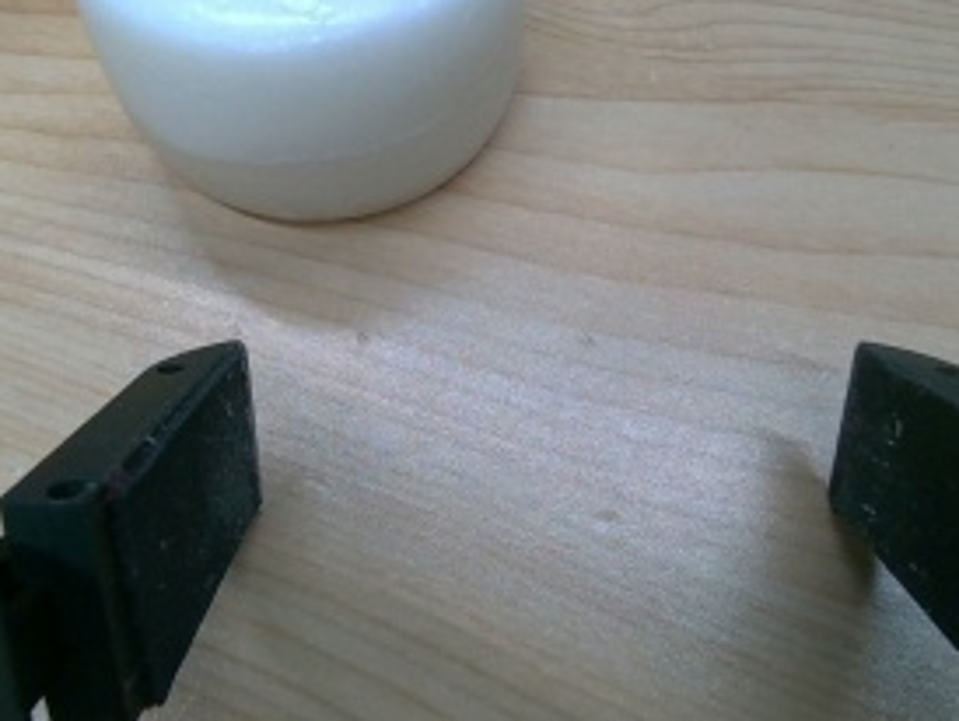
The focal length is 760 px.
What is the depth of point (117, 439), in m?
0.07
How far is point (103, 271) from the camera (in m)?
0.12
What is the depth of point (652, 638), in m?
0.10
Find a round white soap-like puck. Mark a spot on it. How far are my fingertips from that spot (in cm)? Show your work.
Where the fingertips would meet: pixel (542, 404), depth ≈ 11.2 cm
Round white soap-like puck: pixel (309, 57), depth ≈ 9.6 cm
Forward = object depth − fingertip depth = 9.6 − 11.2 = -1.6 cm
Right of the fingertips ≈ -3.1 cm
Down from the fingertips ≈ -4.5 cm
Straight-line distance = √(forward² + right² + down²) = √((-1.6)² + (-3.1)² + (-4.5)²) = 5.7 cm
